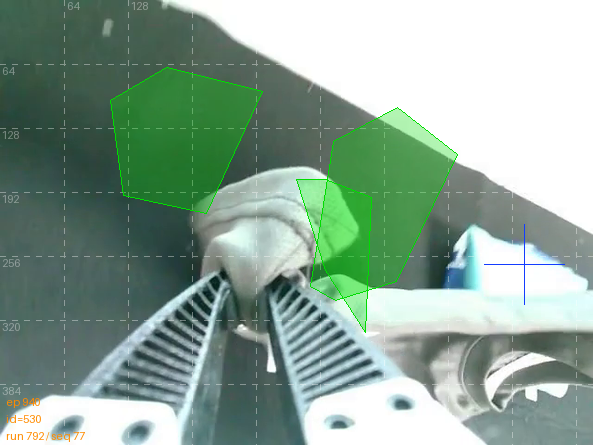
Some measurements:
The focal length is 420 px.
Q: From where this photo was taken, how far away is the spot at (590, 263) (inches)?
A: 16.3
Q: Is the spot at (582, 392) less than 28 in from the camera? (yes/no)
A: Yes.
